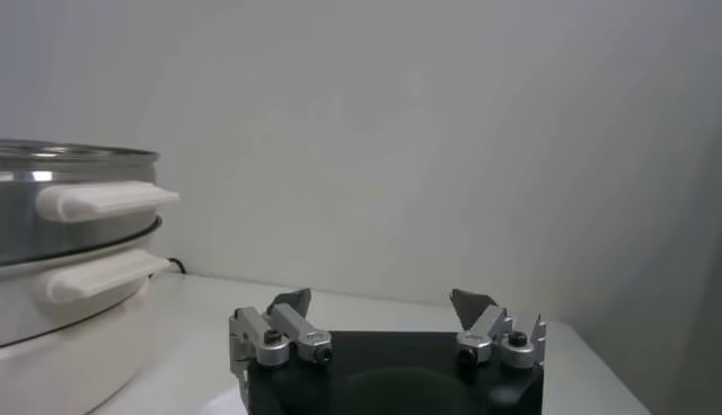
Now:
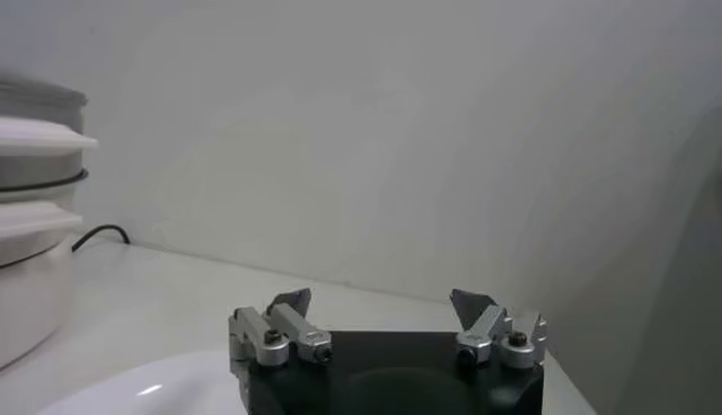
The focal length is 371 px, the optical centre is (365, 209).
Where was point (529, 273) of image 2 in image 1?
[569, 279]
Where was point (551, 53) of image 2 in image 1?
[573, 66]
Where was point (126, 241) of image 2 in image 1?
[183, 272]
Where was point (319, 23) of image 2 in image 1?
[349, 57]
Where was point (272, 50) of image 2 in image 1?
[306, 86]
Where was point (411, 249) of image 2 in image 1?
[450, 263]
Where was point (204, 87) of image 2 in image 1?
[246, 125]
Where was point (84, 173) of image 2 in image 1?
[158, 219]
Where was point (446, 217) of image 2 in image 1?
[482, 230]
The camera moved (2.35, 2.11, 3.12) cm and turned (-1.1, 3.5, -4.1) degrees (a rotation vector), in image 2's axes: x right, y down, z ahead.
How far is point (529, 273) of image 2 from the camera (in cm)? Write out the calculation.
In image 1: (569, 279)
Lens distortion: small
With the camera's turn undone = (569, 279) rotated by (1.1, -3.5, 4.1) degrees = (535, 283)
Parallax in y = 283 - 273 = 10 px
Pixels from centre = 283 - 209 = 74 px
Depth = (focal length · move down - pixels from centre · move ahead) / parallax = (371 · 2.11 - 74 · 3.12) / 10 = (782.81 - 230.88) / 10 = 551.93 / 10 = 55.2 cm
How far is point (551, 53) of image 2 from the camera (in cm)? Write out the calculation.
In image 1: (573, 66)
Lens distortion: small
With the camera's turn undone = (573, 66) rotated by (1.1, -3.5, 4.1) degrees = (555, 77)
Parallax in y = 77 - 53 = 24 px
Pixels from centre = 77 - 209 = -132 px
Depth = (focal length · move down - pixels from centre · move ahead) / parallax = (371 · 2.11 - (-132) · 3.12) / 24 = (782.81 - (-411.84)) / 24 = 1194.65 / 24 = 49.8 cm
